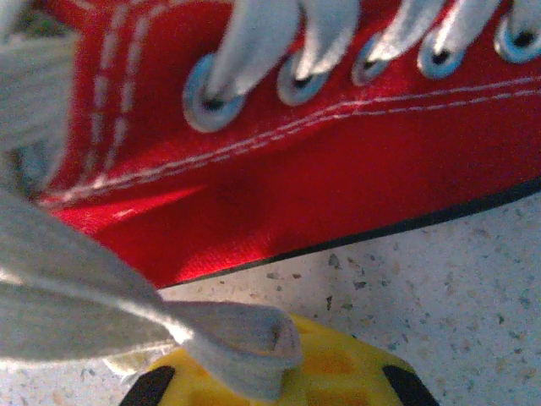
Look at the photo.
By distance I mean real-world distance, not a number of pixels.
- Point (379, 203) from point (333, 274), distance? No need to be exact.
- 4 centimeters
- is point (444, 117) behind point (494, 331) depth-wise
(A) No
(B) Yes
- A
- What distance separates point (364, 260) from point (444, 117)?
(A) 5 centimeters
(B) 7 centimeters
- A
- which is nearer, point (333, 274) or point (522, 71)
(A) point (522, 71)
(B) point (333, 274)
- A
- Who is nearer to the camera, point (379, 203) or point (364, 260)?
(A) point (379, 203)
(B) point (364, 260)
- A
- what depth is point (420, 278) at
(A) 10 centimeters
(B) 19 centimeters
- A
